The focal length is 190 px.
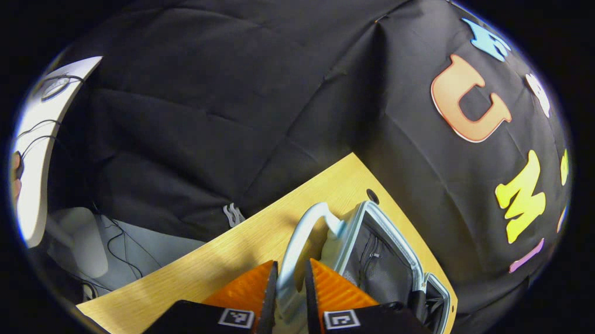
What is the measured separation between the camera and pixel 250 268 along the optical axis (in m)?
0.148

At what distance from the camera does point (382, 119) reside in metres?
0.526

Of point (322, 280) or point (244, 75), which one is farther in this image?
point (244, 75)

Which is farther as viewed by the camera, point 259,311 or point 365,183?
point 365,183

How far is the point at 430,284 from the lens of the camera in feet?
0.789

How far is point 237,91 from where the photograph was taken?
0.474 meters

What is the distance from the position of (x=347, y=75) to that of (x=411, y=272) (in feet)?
2.015

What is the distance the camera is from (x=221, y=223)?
73.2 centimetres

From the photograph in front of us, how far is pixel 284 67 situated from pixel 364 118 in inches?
11.95

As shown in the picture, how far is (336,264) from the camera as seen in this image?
0.507 ft

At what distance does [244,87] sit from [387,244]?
0.538 metres

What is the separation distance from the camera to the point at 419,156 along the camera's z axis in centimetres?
49.6

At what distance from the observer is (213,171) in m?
0.622

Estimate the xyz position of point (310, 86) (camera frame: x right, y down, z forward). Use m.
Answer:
(0.041, -0.289, 0.535)

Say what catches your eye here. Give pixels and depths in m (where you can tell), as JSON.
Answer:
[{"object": "wooden table", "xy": [206, 264], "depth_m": 0.126}, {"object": "white panel", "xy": [36, 147]}, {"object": "small pale-blue suitcase", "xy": [393, 232], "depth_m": 0.246}]

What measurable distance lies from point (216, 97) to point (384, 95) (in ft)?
1.617

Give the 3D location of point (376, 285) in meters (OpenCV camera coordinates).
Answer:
(0.106, 0.175, 0.185)

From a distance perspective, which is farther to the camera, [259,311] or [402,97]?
[402,97]
